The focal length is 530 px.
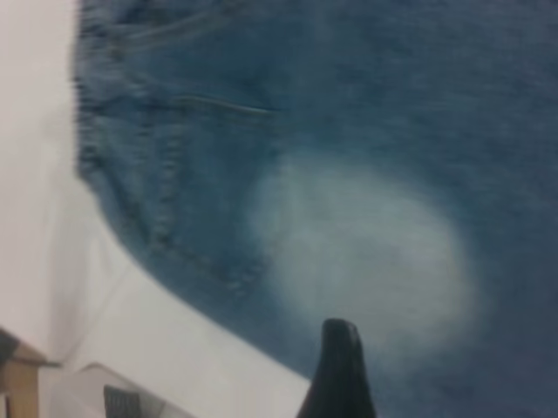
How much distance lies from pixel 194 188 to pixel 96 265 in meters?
0.14

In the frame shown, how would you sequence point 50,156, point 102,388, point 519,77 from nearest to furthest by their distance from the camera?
point 519,77 → point 50,156 → point 102,388

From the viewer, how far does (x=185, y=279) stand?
38.5 centimetres

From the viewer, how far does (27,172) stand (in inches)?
21.36

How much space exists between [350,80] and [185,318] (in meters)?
0.20

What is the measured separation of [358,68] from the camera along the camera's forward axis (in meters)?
0.31

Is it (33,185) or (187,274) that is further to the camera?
(33,185)

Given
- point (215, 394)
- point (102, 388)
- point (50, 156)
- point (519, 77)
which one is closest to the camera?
point (519, 77)

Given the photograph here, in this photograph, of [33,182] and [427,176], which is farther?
[33,182]

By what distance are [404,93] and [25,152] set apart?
412 millimetres

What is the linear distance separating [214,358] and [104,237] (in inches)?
6.08

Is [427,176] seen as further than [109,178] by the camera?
No

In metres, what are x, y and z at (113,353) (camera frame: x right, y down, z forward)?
(-0.134, 0.118, 0.450)

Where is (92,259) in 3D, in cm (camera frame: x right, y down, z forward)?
(-15.7, 4.0, 46.5)

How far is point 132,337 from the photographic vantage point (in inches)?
16.97

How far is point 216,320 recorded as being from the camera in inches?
14.49

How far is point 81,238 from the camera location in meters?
0.48

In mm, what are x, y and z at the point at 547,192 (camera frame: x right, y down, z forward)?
(126, -10, 245)

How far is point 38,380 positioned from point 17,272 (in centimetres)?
77.8

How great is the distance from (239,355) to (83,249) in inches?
7.88

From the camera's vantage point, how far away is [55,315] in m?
0.52

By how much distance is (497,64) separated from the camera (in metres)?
0.26

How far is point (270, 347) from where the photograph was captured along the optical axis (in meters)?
0.34
